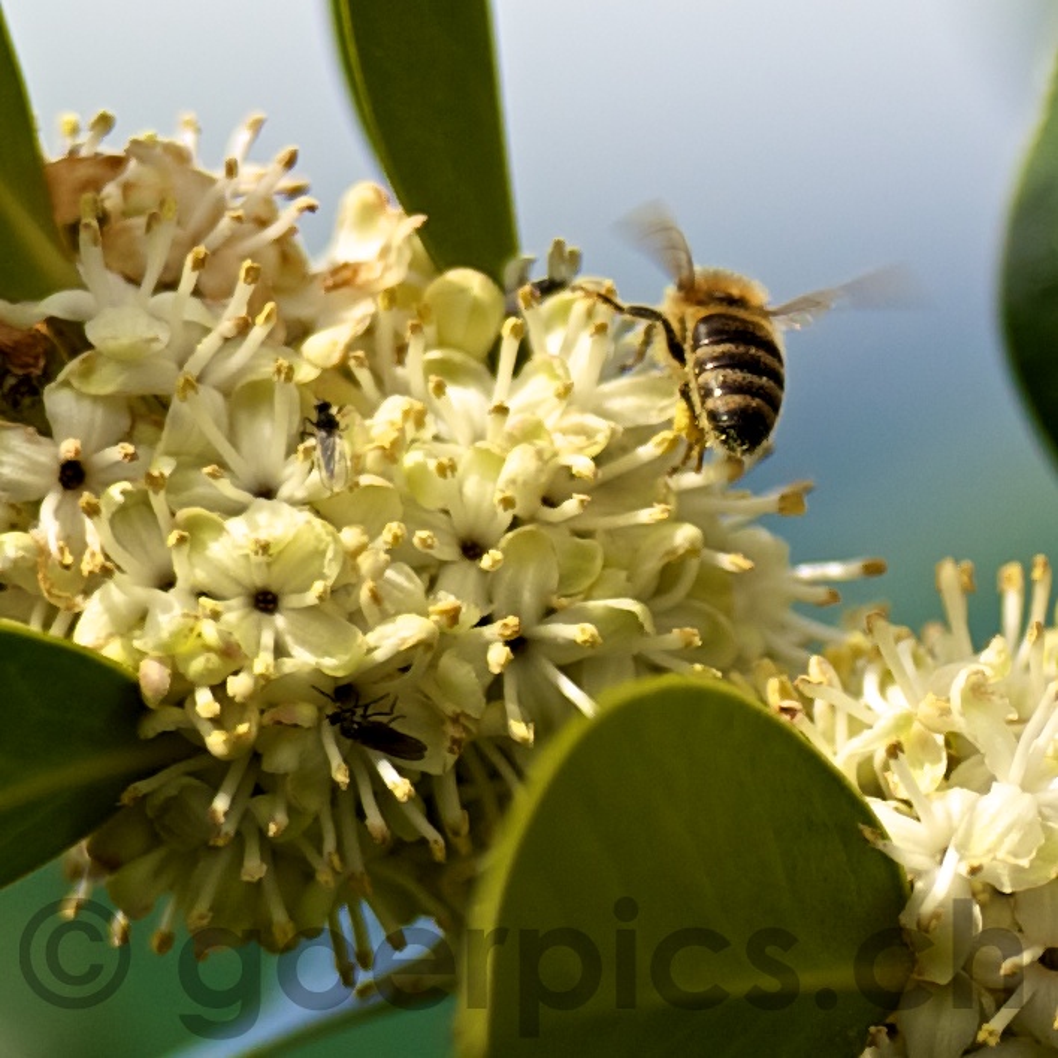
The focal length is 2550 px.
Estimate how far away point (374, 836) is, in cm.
9.8
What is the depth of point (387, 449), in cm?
9.9
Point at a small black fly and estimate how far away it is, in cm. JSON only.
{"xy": [371, 724], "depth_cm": 9.7}
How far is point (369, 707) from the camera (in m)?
0.098
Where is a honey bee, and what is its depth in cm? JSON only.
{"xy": [727, 338], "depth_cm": 11.0}
